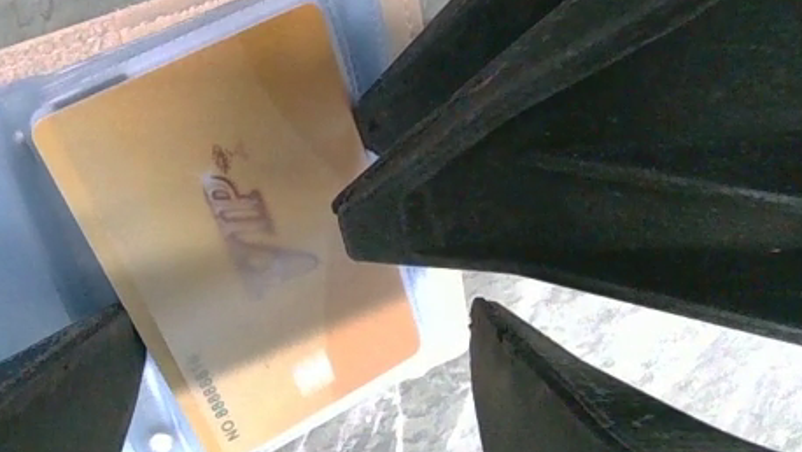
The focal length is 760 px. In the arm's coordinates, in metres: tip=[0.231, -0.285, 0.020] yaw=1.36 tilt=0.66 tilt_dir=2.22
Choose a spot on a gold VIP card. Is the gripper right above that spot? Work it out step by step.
Gold VIP card: at (202, 158)
Going straight down, the gripper lands at: (284, 299)
Error right in the picture ≈ -0.015 m
Error up in the picture ≈ 0.032 m
Picture right, in the arm's axes = (cos(yaw), sin(yaw)) = (cos(1.36), sin(1.36)) = (0.209, 0.978)
Picture up, in the arm's axes = (-sin(yaw), cos(yaw)) = (-0.978, 0.209)
Move = error right · picture right + error up · picture up = -0.015 · (0.209, 0.978) + 0.032 · (-0.978, 0.209) = (-0.034, -0.008) m
New position = tip + move = (0.231, -0.285) + (-0.034, -0.008) = (0.197, -0.293) m
Distance to move = √((-0.034)² + (-0.008)²) = 0.035 m
Lined up (within 0.02 m)? 0.035 ≥ 0.02, so no
